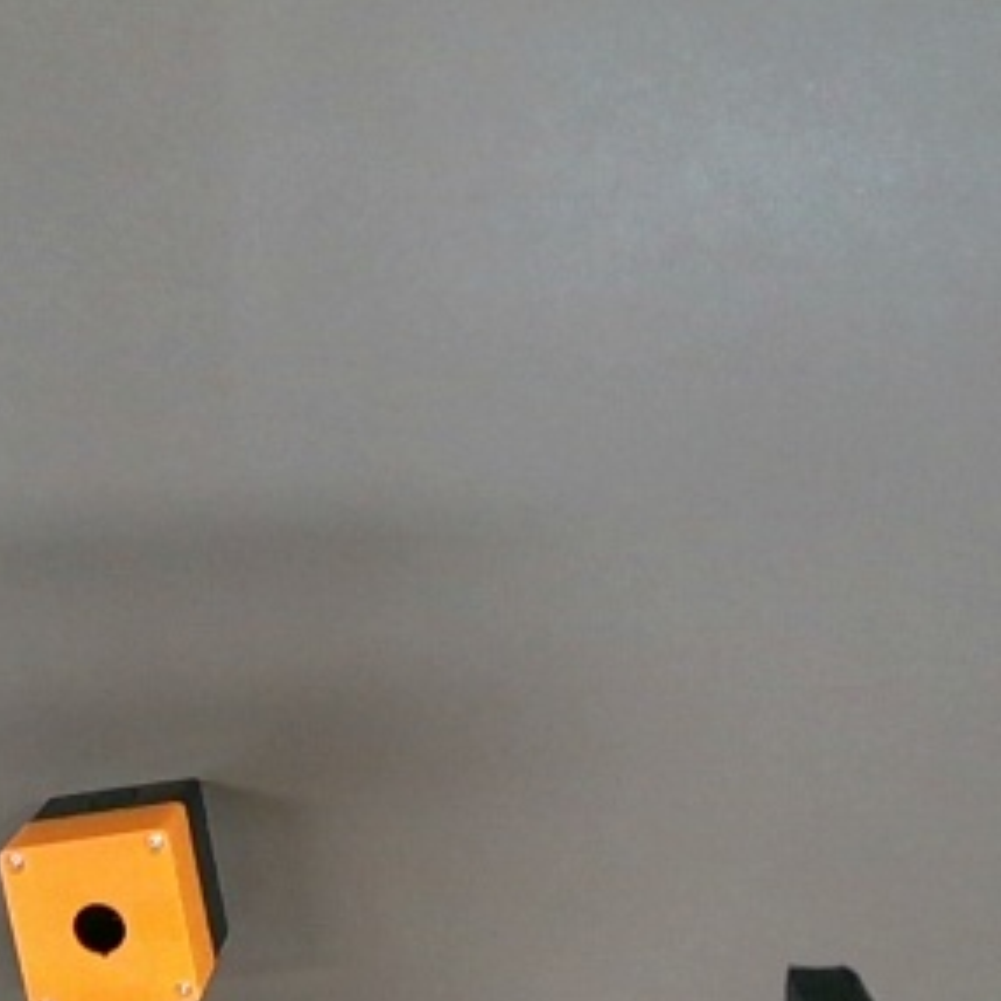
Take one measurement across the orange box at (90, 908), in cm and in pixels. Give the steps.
Real span ≈ 8.5 cm
Edges: (11, 923), (218, 886)
Apparent span = √((218 - 11)² + (923 - 886)²) = 210 px
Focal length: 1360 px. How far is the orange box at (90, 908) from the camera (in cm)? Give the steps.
Depth = focal length × real span / apparent span = 1360 × 8.5 / 210 = 55.0 cm
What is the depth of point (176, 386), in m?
0.583
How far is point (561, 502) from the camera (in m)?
0.587
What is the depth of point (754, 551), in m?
0.589
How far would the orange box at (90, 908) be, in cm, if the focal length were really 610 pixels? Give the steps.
Depth = focal length × real span / apparent span = 610 × 8.5 / 210 = 24.7 cm
